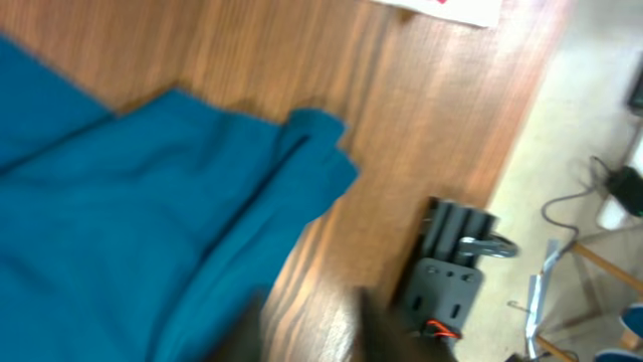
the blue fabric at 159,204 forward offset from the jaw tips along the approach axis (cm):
17.4
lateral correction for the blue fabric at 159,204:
left
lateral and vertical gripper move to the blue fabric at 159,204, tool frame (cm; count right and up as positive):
-13.9, -6.5
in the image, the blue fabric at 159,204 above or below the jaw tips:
above
